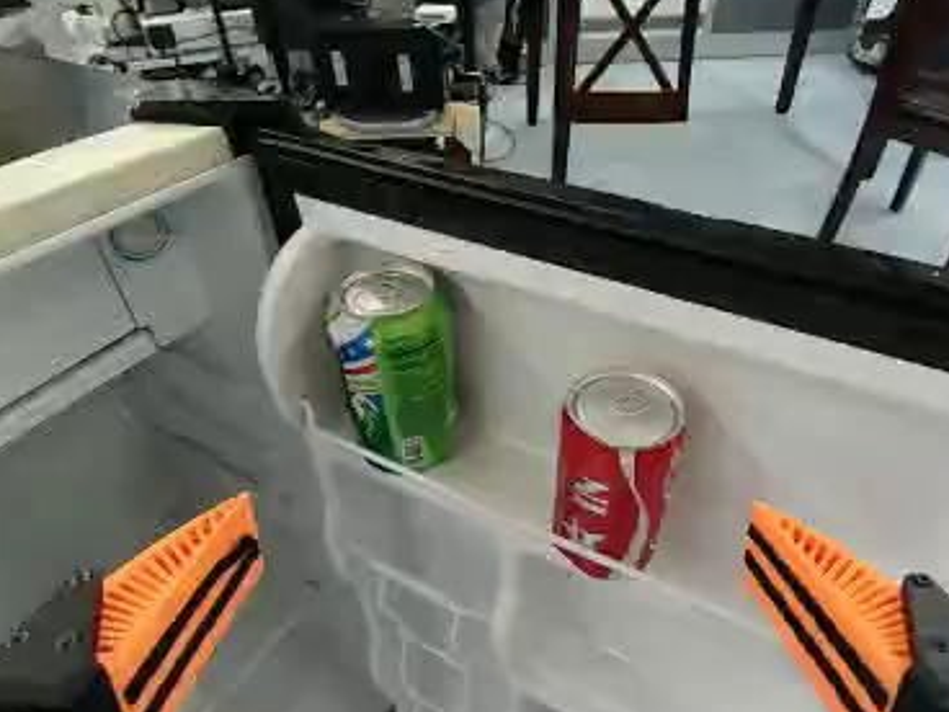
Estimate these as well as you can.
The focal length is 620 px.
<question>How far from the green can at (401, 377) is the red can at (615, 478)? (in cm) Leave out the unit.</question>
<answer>12.4</answer>
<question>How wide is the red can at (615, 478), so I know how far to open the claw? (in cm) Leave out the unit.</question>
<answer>5.1</answer>
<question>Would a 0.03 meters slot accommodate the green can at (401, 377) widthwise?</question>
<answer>no</answer>
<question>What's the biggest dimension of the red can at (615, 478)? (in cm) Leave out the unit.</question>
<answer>9.4</answer>
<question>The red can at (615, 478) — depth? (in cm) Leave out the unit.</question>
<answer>27.1</answer>
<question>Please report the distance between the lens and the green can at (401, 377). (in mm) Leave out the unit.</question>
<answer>323</answer>
